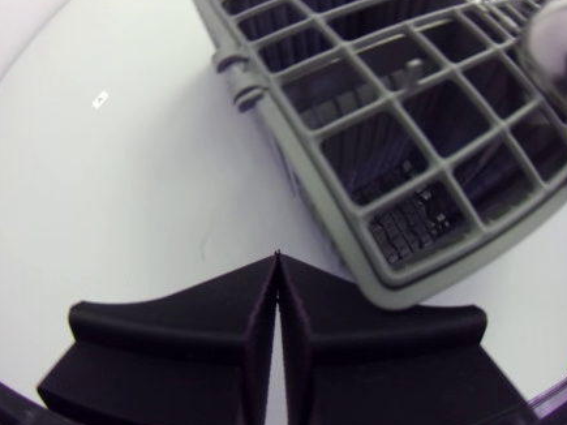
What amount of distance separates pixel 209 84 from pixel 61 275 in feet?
0.66

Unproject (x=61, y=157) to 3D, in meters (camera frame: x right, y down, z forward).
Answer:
(-0.213, -0.048, 0.223)

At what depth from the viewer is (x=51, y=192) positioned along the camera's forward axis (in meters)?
0.21

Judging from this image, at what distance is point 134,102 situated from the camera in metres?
0.22

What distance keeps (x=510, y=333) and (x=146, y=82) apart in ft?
1.12

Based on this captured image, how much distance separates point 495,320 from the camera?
0.14 metres

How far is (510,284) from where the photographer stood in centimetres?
14.3

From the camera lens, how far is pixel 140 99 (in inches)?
8.71

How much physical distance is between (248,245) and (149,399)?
0.14 metres

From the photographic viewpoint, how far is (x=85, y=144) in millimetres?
220

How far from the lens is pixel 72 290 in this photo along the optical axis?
186 millimetres

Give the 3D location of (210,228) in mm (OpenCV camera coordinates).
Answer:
(-46, 11, 182)

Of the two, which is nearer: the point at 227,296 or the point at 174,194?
the point at 227,296

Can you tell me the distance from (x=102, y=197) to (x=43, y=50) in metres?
0.36

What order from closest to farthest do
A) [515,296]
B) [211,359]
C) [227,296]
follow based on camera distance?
[211,359] → [227,296] → [515,296]

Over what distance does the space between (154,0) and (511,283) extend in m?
0.45

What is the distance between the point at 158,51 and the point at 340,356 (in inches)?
11.49

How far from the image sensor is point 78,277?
0.19m

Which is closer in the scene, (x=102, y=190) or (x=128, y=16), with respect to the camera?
(x=102, y=190)

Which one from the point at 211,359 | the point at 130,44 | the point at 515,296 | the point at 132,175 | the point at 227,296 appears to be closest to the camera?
the point at 211,359

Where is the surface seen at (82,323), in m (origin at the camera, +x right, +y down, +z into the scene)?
(-0.032, 0.019, 0.038)

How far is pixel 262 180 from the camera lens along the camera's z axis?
185 mm

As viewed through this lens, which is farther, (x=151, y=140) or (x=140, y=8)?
(x=140, y=8)
